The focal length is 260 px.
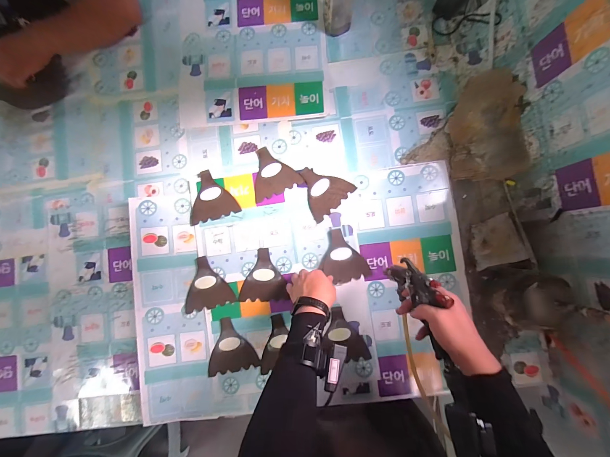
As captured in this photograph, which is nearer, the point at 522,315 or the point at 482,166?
the point at 522,315

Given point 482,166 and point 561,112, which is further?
point 482,166

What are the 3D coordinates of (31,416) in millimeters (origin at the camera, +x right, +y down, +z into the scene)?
(-676, 463, 650)

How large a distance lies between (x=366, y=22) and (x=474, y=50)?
0.864 ft

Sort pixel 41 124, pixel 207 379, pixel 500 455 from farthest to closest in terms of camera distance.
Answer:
1. pixel 41 124
2. pixel 207 379
3. pixel 500 455

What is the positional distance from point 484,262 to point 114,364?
90.0cm

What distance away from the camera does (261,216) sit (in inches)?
24.73

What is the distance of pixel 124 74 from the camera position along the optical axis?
0.681 m

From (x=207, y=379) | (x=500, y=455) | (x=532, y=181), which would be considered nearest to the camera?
(x=500, y=455)

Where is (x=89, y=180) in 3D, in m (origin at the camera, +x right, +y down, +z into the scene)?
(-0.553, -0.123, 0.676)

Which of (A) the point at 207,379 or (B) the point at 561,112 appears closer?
(B) the point at 561,112

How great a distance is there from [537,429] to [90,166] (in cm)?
99.6

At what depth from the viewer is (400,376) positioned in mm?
583

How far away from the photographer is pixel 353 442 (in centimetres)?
41.1

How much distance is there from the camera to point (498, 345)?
22.38 inches

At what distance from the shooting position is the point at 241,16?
668mm

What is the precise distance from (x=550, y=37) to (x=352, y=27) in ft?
1.318

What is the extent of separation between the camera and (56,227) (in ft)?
2.207

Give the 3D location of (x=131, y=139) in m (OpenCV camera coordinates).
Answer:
(-0.440, -0.226, 0.668)

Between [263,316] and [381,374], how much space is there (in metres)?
0.293

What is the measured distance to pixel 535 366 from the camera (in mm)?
562

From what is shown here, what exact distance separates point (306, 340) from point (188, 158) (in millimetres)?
515

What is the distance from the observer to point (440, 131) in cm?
61.5
